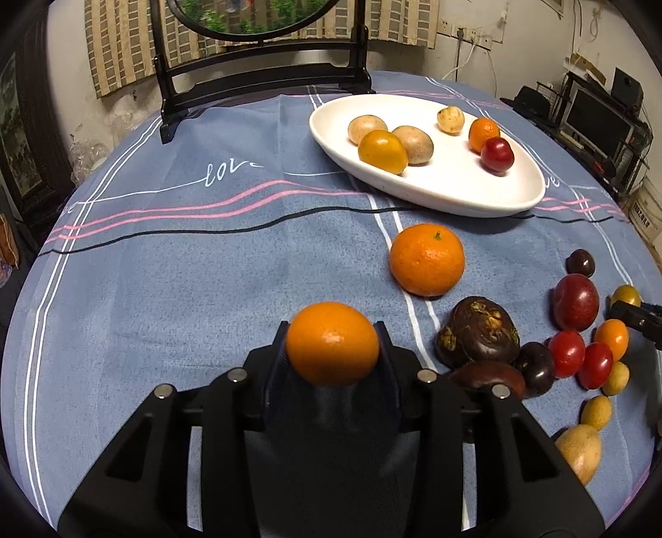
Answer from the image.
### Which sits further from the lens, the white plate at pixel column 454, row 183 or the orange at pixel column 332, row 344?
The white plate

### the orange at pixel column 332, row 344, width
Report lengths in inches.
1.5in

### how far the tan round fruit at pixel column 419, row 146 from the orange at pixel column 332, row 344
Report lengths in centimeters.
19.1cm

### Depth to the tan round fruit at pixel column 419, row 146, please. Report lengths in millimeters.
202mm

